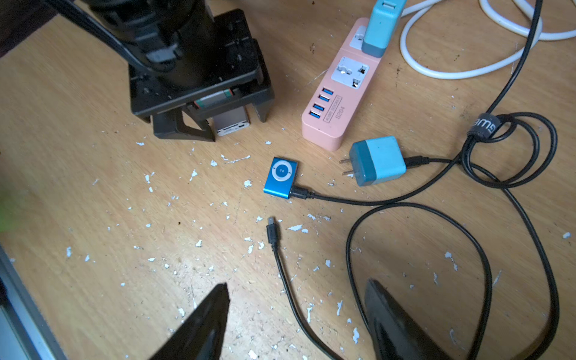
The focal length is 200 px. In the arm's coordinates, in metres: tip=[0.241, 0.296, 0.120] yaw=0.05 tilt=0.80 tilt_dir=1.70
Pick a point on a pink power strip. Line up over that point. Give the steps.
Pink power strip: pixel (331, 109)
Going straight down, the gripper lands at: (301, 272)
Error right in the image ≈ 0.034 m
Error up in the image ≈ 0.155 m
Image right, in the arm's axes = (cos(yaw), sin(yaw)) = (cos(0.05), sin(0.05)) = (0.999, 0.050)
Image up, in the arm's axes = (-sin(yaw), cos(yaw)) = (-0.050, 0.999)
Move = error right × image right + error up × image up = 0.034 × (0.999, 0.050) + 0.155 × (-0.050, 0.999) = (0.026, 0.157) m
New position = tip + move = (0.241, 0.296) + (0.026, 0.157) = (0.267, 0.453) m
Length of the move = √(0.026² + 0.157²) = 0.159 m
Lined up already (within 0.02 m)? 0.159 ≥ 0.02, so no
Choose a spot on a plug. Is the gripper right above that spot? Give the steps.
Plug: pixel (381, 34)
Going straight down, the gripper lands at: (301, 272)
Error right in the image ≈ 0.085 m
Error up in the image ≈ 0.215 m
Image right, in the arm's axes = (cos(yaw), sin(yaw)) = (cos(0.05), sin(0.05)) = (0.999, 0.050)
Image up, in the arm's axes = (-sin(yaw), cos(yaw)) = (-0.050, 0.999)
Move = error right × image right + error up × image up = 0.085 × (0.999, 0.050) + 0.215 × (-0.050, 0.999) = (0.074, 0.219) m
New position = tip + move = (0.241, 0.296) + (0.074, 0.219) = (0.315, 0.515) m
Length of the move = √(0.074² + 0.219²) = 0.231 m
Lined up (within 0.02 m)? 0.231 ≥ 0.02, so no
